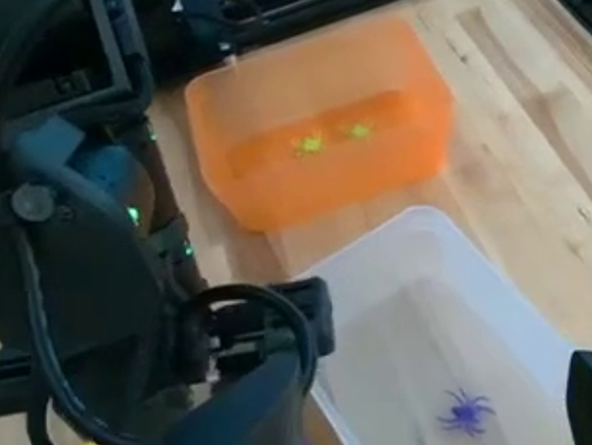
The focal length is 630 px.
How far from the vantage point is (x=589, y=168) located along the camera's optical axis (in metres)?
0.45

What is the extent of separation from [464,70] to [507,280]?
0.728ft

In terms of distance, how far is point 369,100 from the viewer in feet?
1.82

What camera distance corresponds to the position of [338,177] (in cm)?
46.2

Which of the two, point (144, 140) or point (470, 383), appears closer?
point (144, 140)

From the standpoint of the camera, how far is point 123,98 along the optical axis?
0.844ft

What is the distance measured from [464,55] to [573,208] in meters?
0.20

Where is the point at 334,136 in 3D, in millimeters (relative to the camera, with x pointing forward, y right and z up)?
(537, 35, 71)

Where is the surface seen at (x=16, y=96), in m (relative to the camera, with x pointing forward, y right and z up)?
(0.254, -0.102, 0.046)

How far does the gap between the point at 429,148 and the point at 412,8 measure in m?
0.22

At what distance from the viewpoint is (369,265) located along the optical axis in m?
0.45

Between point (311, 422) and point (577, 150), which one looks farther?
point (577, 150)

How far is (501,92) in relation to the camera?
523 mm

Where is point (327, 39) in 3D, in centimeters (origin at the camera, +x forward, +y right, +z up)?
(53.4, 2.8, 15.0)

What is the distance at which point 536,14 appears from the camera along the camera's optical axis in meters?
0.57

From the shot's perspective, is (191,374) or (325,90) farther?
(325,90)

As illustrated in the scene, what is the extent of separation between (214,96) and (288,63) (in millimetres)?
66

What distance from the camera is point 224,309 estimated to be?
32.9 centimetres

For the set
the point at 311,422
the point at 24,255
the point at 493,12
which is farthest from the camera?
the point at 493,12

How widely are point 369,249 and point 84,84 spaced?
0.24 m

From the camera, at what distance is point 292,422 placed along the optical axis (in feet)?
0.30

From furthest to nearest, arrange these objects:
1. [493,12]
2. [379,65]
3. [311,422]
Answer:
[493,12] → [379,65] → [311,422]

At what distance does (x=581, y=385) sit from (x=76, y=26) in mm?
224
